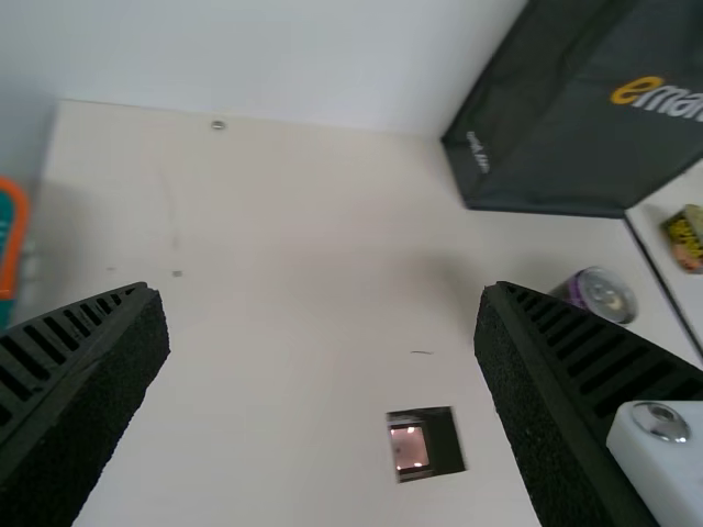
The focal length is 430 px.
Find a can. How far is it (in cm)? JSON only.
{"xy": [602, 294], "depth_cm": 33.5}
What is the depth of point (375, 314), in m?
0.448
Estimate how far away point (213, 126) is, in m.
0.515
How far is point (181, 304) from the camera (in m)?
0.396
